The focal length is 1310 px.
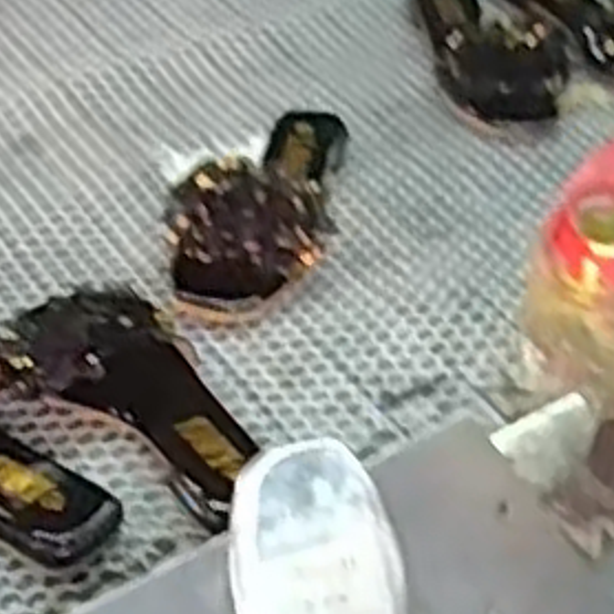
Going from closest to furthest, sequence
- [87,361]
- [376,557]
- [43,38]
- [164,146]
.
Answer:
[376,557] → [87,361] → [164,146] → [43,38]

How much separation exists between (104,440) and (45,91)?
15.82 inches

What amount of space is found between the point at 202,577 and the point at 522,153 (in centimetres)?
52.7

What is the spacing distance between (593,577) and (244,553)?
197 millimetres

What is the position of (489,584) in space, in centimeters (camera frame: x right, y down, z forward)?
(10.0, 15.2, 70.5)

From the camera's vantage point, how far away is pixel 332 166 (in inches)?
40.60

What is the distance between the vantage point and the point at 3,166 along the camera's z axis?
1039 mm

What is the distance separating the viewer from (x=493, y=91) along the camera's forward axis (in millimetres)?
1090

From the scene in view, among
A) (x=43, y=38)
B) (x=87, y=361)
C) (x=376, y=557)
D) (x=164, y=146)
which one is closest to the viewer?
(x=376, y=557)

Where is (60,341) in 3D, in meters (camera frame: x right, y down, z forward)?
(-0.151, 0.022, 0.812)

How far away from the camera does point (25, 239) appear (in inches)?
38.55

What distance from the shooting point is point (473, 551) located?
2.347 feet

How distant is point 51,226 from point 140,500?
27.4 centimetres

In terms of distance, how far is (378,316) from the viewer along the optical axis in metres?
0.93

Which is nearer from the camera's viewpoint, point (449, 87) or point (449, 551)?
point (449, 551)

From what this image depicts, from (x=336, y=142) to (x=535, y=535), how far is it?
1.428 ft

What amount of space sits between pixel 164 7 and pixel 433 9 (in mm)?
245

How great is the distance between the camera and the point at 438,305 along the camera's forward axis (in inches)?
37.13

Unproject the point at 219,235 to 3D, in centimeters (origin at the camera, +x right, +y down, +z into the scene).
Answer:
(-6.0, -4.9, 91.0)

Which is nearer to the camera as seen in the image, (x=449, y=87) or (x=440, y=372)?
(x=440, y=372)

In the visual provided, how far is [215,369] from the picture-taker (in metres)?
0.86

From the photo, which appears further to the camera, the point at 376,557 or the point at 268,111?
the point at 268,111

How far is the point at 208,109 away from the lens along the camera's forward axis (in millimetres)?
1105
